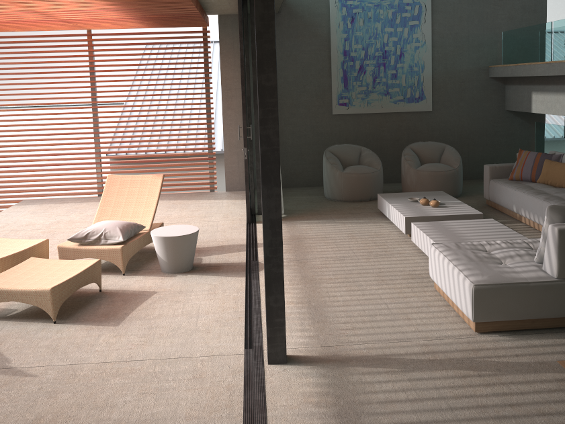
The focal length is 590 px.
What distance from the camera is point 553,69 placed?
25.8 ft

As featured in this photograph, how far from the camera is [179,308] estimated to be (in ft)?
16.4

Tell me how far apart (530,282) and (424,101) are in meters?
6.33

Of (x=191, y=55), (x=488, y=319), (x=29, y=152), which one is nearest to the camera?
(x=488, y=319)

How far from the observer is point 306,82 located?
9.85 m

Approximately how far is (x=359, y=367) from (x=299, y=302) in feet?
3.93

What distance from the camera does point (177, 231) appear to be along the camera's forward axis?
5.91 metres

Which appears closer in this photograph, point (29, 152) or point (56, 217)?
point (56, 217)

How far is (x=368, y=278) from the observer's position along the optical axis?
5494 millimetres

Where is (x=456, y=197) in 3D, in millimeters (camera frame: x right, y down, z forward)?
(2610, -225, 8912)

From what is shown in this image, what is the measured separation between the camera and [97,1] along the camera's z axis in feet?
21.0

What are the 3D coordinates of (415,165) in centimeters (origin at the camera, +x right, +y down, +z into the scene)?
(201, -70, 894)

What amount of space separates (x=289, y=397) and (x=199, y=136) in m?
10.4

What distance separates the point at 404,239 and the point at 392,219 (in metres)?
0.62

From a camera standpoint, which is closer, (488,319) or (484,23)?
(488,319)

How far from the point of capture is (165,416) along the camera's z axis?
3.43 meters

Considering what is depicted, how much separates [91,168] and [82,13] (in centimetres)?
327

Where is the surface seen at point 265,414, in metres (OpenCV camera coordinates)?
(-0.09, 1.09, 3.38)

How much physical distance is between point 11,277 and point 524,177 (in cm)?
613

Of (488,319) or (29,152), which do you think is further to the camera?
(29,152)

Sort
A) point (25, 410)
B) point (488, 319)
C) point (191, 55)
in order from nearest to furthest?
point (25, 410)
point (488, 319)
point (191, 55)

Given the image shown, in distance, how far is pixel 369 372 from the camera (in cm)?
379

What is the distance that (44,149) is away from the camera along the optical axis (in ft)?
32.5
